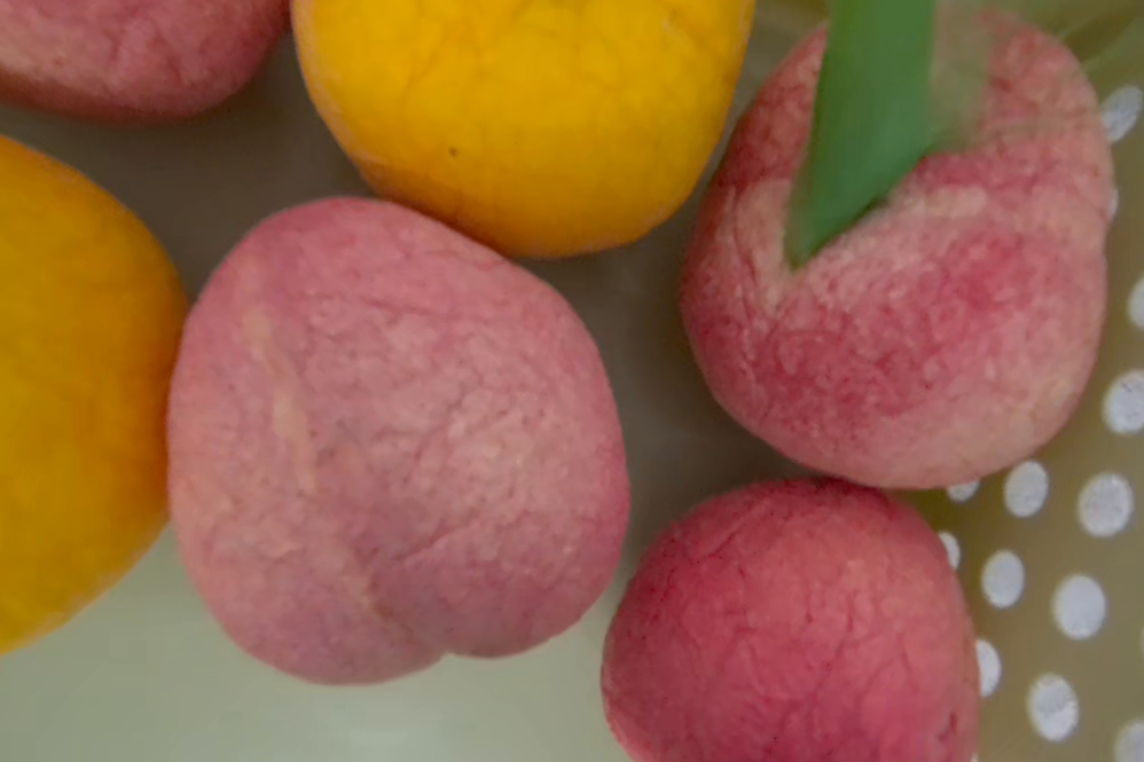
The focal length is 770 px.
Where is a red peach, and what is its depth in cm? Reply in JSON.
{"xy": [906, 358], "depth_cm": 9.9}
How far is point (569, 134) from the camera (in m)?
0.098
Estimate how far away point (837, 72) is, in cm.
9.6
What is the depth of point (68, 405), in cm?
9.1
